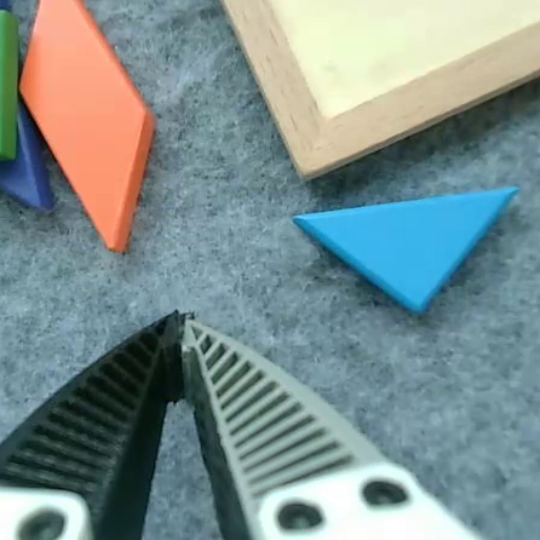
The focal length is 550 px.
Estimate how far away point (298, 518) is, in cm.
7.2
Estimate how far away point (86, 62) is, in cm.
12.9
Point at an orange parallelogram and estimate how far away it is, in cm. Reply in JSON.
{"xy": [85, 104], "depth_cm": 12.9}
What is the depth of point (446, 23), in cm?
11.9
